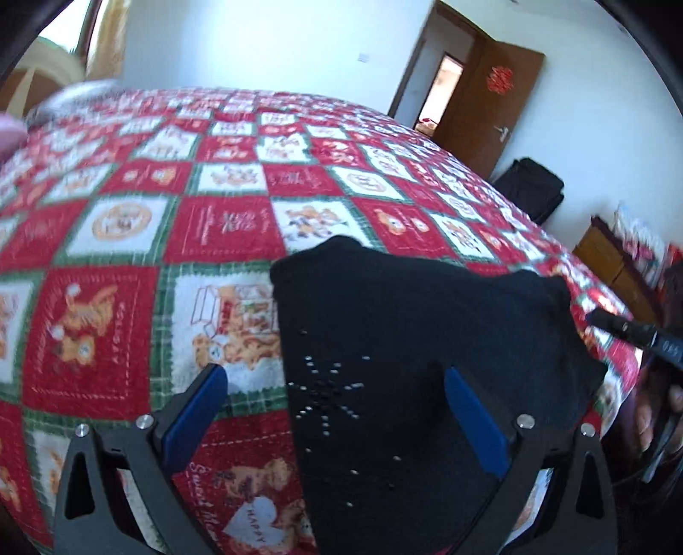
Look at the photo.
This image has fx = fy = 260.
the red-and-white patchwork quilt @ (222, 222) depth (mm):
190
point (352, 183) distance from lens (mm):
305
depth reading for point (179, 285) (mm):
137
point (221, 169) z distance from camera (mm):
259
